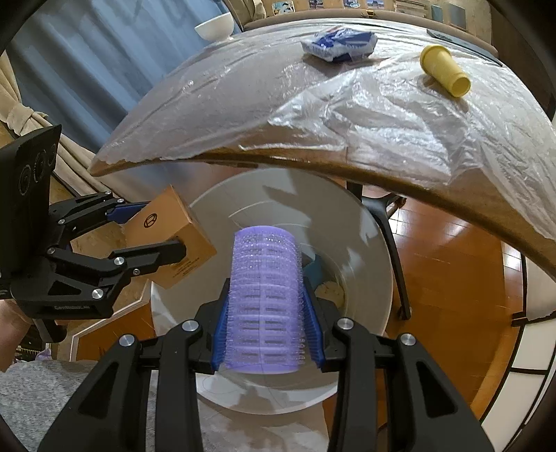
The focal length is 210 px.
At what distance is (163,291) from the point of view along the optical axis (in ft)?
0.802

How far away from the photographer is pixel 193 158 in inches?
5.35

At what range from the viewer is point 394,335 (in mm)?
688

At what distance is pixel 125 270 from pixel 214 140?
9.9 cm

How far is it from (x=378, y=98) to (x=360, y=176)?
0.066m

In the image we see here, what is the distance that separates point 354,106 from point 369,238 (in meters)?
0.117

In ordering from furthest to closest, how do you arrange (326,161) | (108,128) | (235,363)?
(108,128) → (326,161) → (235,363)

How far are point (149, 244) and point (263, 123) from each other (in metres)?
0.103

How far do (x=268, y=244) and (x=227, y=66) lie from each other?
0.249 m

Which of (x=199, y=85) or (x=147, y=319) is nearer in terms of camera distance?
(x=199, y=85)

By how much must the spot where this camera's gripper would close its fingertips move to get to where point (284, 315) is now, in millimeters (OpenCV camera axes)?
(5, -5, -50)

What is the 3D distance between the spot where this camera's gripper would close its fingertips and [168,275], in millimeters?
74

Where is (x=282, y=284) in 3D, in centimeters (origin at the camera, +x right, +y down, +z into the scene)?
(0.6, 2.0, 8.7)

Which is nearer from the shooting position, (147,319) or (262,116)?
(262,116)

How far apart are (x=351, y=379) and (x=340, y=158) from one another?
8.9 cm

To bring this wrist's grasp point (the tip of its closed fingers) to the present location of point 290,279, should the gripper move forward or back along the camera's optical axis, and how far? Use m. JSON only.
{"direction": "back", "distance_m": 0.040}

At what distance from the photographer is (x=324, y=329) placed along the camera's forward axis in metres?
0.072

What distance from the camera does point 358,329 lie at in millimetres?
68

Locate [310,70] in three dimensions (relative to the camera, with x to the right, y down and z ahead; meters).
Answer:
(0.035, -0.138, 0.140)

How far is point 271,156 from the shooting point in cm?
10.9

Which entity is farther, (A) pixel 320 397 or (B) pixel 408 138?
(A) pixel 320 397

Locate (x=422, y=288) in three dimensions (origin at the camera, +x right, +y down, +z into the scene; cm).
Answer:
(63.5, 22.0, 70.1)

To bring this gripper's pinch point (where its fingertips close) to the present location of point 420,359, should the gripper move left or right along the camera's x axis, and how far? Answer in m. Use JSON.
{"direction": "right", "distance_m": 0.049}

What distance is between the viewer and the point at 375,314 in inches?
6.62

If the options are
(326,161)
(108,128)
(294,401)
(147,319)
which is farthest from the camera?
(147,319)

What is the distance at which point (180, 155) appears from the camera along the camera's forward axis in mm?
140

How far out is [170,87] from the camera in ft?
0.829
